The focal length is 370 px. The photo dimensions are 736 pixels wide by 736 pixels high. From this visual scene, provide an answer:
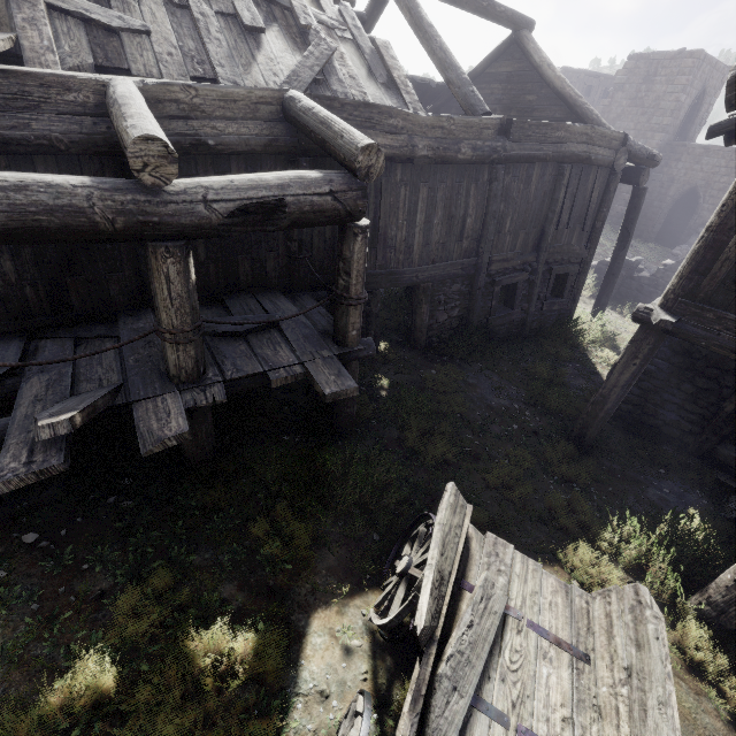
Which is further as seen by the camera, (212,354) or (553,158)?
(553,158)

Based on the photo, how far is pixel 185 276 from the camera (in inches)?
158

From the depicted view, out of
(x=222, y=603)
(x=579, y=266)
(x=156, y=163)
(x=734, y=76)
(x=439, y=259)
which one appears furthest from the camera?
(x=579, y=266)

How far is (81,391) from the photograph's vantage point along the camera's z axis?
4.27m

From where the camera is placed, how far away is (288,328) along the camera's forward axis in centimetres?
577

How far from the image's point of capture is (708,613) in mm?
4391

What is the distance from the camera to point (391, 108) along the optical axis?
21.3ft

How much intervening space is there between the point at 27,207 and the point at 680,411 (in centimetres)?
1110

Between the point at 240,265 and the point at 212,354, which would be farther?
the point at 240,265

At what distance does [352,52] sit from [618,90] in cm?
2806

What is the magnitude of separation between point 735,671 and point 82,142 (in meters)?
10.0

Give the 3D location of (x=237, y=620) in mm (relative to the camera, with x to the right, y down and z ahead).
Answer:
(-1248, 2414, 3520)

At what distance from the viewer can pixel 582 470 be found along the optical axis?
6695 mm

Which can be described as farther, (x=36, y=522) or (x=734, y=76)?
(x=734, y=76)

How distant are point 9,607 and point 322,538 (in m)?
2.88

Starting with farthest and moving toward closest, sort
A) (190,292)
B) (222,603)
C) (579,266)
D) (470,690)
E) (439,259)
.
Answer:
(579,266)
(439,259)
(190,292)
(222,603)
(470,690)

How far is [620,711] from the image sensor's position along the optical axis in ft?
9.37

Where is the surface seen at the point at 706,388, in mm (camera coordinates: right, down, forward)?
(7003, 416, 7609)

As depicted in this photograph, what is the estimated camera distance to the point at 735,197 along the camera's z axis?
505cm

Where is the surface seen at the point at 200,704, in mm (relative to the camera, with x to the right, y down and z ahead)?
(-1313, 2640, 2889)

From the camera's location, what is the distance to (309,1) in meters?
7.65

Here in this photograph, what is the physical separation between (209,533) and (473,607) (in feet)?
9.59

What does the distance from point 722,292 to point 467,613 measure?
5.93 m
